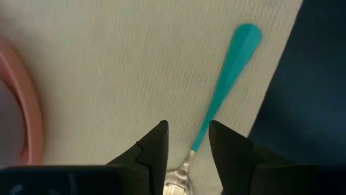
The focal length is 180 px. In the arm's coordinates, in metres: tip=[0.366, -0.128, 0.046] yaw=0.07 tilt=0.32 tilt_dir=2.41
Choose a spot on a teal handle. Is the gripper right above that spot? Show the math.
Teal handle: at (233, 61)
Where the gripper would land: (198, 114)
Offset right in the image ≈ 0.028 m
Offset up in the image ≈ 0.045 m
Image right, in the arm's axes = (cos(yaw), sin(yaw)) = (cos(0.07), sin(0.07)) = (0.998, 0.070)
Image up, in the arm's axes = (-sin(yaw), cos(yaw)) = (-0.070, 0.998)
Move = offset right · image right + offset up · image up = 0.028 · (0.998, 0.070) + 0.045 · (-0.070, 0.998) = (0.025, 0.047) m
Goal = tip + move = (0.366, -0.128) + (0.025, 0.047) = (0.391, -0.081) m
Distance to move = √(0.025² + 0.047²) = 0.053 m
Lined up (within 0.02 m)? 0.053 ≥ 0.02, so no
